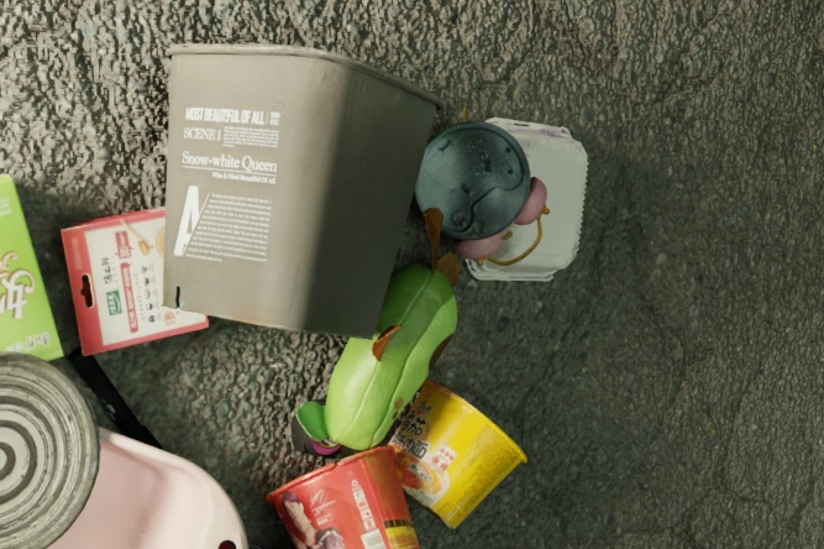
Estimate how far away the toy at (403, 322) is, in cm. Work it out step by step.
Opposite edges: (452, 253), (321, 454)
True size ~ 23.5 cm
Size in pixels = sqrt((452 - 321)**2 + (454 - 253)**2) = 240 px
Focal length ~ 1130 px
Depth = focal length * true size / size in pixels = 1130 * 23.5 / 240 = 110.6 cm
